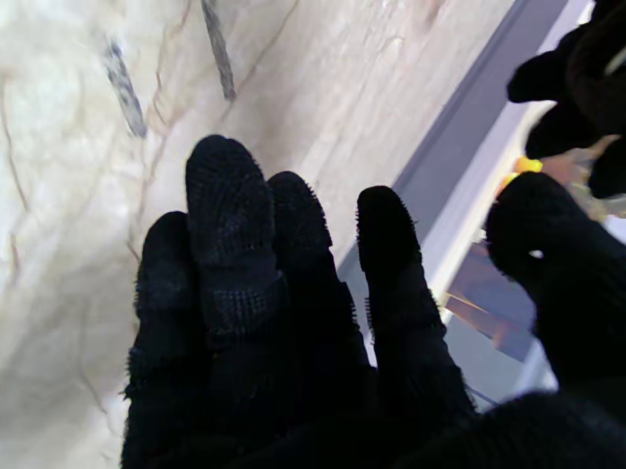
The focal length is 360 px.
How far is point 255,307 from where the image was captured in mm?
78

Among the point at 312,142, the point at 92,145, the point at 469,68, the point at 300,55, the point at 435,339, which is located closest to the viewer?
the point at 435,339

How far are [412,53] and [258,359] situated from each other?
15.49 inches

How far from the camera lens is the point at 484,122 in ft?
1.71

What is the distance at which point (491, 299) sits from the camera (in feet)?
1.26

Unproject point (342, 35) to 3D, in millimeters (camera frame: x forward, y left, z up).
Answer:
(264, -23, 149)

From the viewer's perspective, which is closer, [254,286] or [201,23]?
[254,286]

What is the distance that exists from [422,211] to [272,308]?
1.408 feet

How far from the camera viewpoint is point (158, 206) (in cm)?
19.7

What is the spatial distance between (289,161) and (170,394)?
217mm

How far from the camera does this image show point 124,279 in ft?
0.65

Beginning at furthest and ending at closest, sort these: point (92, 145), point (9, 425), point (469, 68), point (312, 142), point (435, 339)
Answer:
point (469, 68), point (312, 142), point (9, 425), point (92, 145), point (435, 339)

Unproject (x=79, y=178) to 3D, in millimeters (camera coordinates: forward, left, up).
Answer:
(157, 99, 24)

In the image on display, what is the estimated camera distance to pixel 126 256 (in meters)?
0.19

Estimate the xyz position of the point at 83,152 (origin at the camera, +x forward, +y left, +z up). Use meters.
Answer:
(0.154, 0.095, 0.034)

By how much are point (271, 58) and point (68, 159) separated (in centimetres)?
12.5

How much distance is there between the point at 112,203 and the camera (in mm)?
174

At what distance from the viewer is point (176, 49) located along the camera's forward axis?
6.54 inches

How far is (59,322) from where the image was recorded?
178mm

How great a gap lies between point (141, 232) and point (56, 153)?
0.06 m

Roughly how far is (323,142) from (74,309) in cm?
21.3

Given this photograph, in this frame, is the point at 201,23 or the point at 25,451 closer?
the point at 201,23

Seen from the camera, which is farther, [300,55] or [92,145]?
[300,55]
